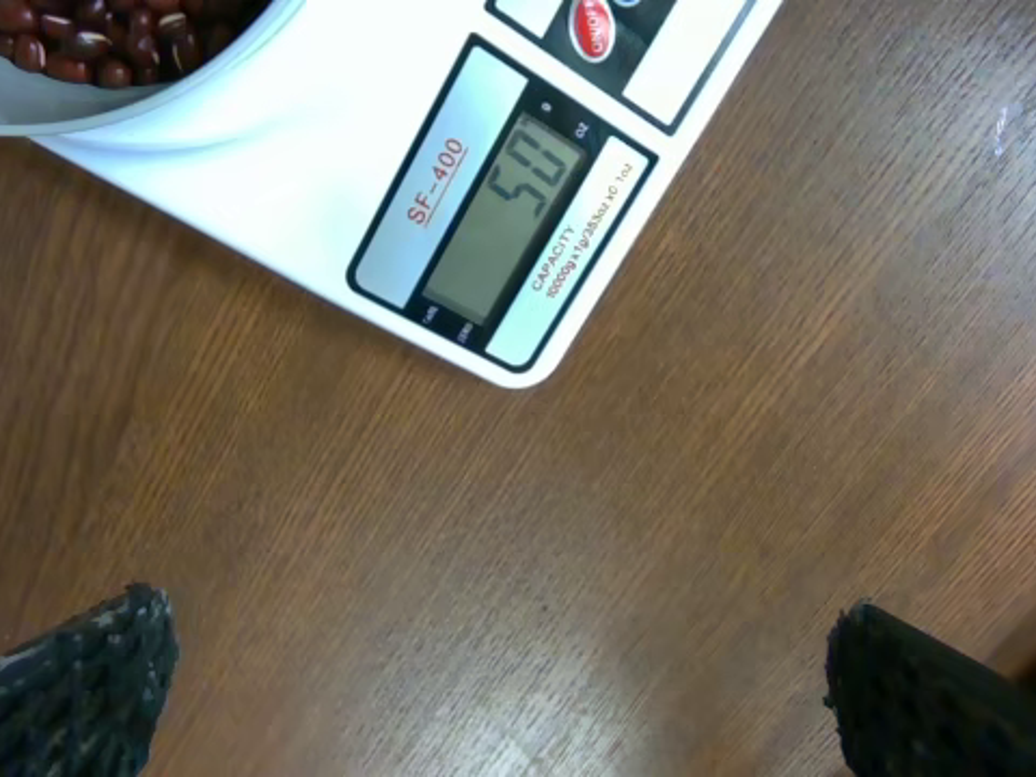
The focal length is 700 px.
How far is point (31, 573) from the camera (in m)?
0.223
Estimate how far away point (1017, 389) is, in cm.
22.1
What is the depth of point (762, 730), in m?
0.256
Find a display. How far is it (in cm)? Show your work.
Pixel: (540, 158)
Endpoints: (455, 309), (554, 134)
Span in the image = √((554 − 455)² + (309 − 134)²) = 201 px
Actual span ≈ 5.1 cm
Distance = focal length × actual span / span in the image = 700 × 5.1 / 201 = 17.8 cm
